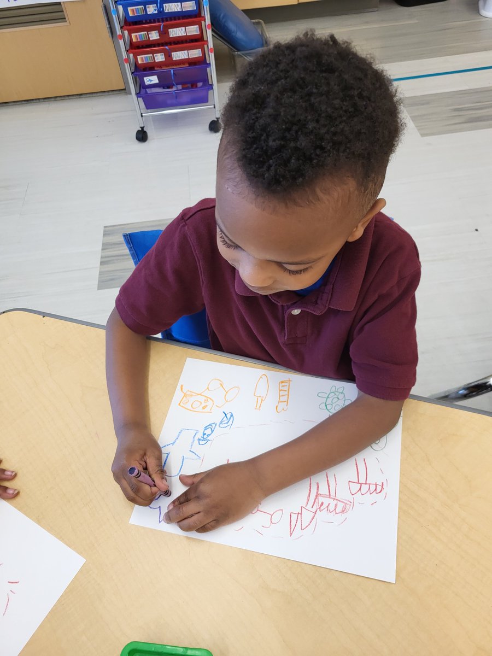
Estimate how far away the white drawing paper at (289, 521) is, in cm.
59.1
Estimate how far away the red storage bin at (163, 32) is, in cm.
178.3
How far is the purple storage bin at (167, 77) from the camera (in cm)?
195.6
